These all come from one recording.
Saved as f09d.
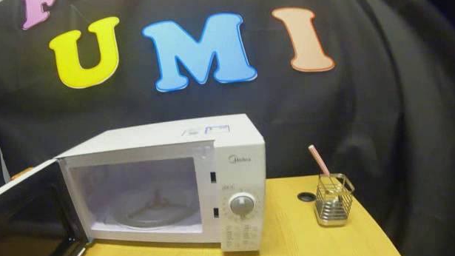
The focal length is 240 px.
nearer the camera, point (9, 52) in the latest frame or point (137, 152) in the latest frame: point (137, 152) in the latest frame
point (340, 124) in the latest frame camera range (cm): 80.5
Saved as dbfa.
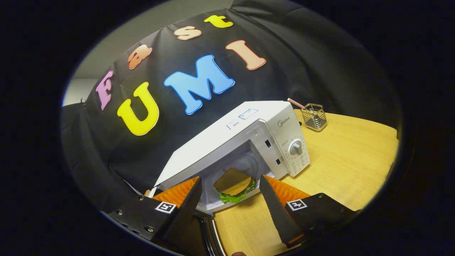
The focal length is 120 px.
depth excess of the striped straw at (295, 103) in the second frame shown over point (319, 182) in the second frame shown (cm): 20.0
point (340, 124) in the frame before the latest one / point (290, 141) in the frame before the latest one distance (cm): 20.8
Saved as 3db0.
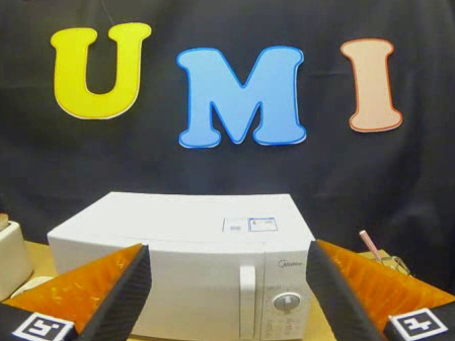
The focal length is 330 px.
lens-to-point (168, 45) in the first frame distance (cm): 80.3
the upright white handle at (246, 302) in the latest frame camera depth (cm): 44.3
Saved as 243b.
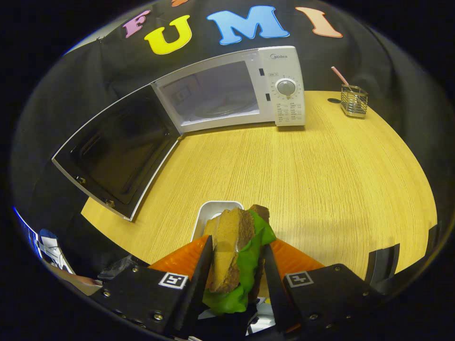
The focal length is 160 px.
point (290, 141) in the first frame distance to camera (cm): 81.6
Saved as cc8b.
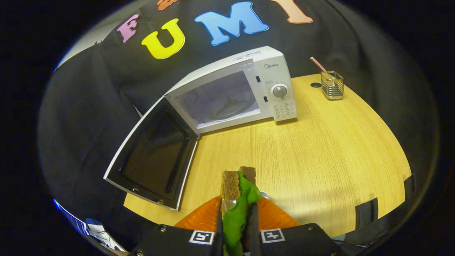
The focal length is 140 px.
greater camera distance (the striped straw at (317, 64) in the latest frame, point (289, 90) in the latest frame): striped straw at (317, 64) in the latest frame
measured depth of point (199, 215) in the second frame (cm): 25.8
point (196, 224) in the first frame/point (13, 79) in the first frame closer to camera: point (196, 224) in the first frame
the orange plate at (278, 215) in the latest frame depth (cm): 7.9
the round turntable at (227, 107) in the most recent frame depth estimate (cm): 53.6
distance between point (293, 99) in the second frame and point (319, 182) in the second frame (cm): 63.5
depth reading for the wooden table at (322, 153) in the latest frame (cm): 28.6
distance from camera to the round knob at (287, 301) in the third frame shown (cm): 44.8
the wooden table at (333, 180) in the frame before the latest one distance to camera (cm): 23.4
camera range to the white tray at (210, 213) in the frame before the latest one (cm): 24.3
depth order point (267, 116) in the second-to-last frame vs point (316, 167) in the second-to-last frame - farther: point (267, 116) in the second-to-last frame
